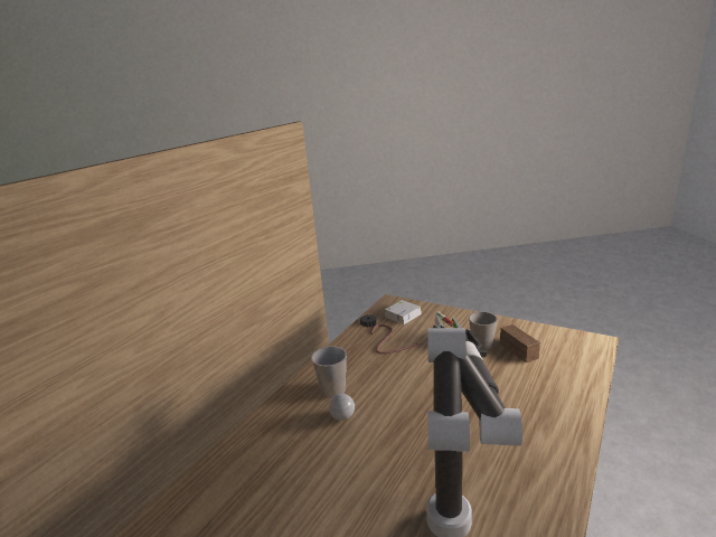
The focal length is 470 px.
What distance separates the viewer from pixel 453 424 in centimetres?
69.1

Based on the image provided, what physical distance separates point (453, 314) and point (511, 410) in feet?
2.27

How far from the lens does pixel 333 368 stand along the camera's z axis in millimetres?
1066

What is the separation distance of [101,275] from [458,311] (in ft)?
3.18

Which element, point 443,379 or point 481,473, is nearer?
point 443,379

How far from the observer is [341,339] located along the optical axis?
4.431 ft

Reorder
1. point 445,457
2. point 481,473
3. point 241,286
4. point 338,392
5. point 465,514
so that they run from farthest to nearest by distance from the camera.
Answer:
point 241,286
point 338,392
point 481,473
point 465,514
point 445,457

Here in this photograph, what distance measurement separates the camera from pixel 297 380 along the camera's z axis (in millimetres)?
1185

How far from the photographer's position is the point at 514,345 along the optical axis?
47.54 inches

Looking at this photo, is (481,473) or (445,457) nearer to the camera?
(445,457)

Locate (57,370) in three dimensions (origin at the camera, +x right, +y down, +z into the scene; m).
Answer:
(-0.615, 0.210, 0.964)

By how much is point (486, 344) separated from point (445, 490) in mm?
558

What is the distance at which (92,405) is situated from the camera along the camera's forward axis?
1039 mm

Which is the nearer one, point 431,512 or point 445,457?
point 445,457

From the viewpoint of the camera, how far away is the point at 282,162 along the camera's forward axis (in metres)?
1.47

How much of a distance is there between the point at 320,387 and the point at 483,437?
47.8cm

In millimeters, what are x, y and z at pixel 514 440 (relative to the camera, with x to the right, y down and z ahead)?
(239, 263, 722)

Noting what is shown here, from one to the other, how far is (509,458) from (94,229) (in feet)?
3.14

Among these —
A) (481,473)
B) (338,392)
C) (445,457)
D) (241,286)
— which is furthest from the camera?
(241,286)

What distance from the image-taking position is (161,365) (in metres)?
1.18

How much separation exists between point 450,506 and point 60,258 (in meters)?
0.86

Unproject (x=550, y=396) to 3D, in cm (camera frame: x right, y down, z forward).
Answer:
(43.2, 28.7, 105.5)

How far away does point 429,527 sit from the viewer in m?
0.78
